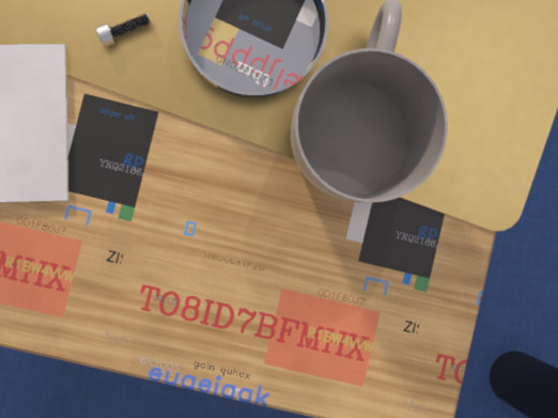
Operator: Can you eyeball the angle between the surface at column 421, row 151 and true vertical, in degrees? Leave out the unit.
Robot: 4
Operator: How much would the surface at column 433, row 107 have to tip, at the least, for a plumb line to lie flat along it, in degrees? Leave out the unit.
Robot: 1
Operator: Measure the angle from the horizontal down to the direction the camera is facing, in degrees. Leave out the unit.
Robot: 86
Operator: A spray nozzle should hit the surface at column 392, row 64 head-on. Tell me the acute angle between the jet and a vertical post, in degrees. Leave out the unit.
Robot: 89
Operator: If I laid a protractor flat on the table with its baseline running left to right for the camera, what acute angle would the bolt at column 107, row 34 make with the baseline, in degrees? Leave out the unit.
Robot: 23
